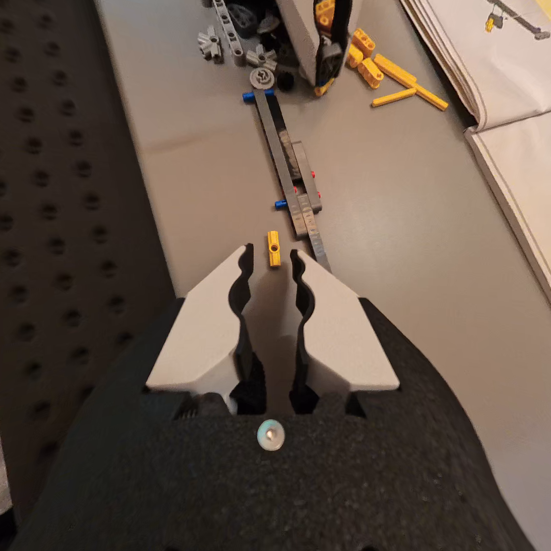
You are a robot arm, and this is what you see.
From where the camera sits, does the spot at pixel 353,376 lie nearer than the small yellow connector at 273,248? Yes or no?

yes

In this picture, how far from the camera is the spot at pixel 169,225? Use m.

0.161 m

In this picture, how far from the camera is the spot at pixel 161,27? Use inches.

7.1 in

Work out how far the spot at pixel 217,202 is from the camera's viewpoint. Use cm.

16.6 cm

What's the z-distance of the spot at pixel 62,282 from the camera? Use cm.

13.1 cm

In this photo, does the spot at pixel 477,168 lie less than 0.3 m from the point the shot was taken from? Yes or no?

yes

